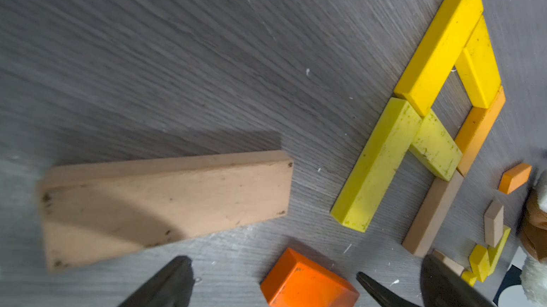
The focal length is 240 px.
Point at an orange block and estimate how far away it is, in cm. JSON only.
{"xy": [302, 289], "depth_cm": 14.7}
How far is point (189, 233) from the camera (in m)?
0.097
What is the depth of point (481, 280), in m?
0.417
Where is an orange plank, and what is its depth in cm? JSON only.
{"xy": [481, 119], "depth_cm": 23.4}
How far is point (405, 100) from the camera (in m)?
0.158
